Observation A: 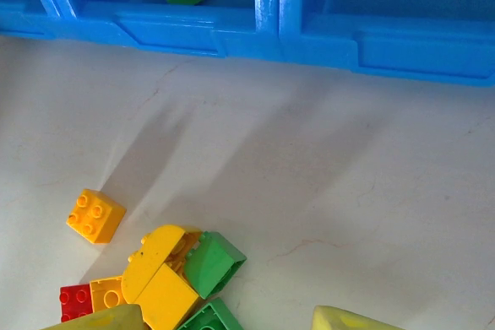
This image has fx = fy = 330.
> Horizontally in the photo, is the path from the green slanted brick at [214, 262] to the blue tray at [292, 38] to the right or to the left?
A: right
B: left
A
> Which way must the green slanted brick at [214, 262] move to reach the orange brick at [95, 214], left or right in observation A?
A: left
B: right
A
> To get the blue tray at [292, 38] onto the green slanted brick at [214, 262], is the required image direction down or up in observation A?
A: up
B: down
B
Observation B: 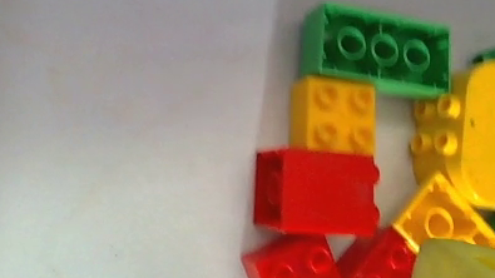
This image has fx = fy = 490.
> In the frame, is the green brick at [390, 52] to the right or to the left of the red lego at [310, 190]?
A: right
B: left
A
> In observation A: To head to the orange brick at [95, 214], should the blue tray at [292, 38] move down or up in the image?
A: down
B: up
A
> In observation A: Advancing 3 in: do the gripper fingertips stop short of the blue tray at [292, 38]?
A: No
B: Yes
B
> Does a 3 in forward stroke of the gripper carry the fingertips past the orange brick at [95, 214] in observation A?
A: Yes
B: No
B
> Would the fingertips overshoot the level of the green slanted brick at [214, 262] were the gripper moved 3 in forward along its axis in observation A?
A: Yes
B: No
B
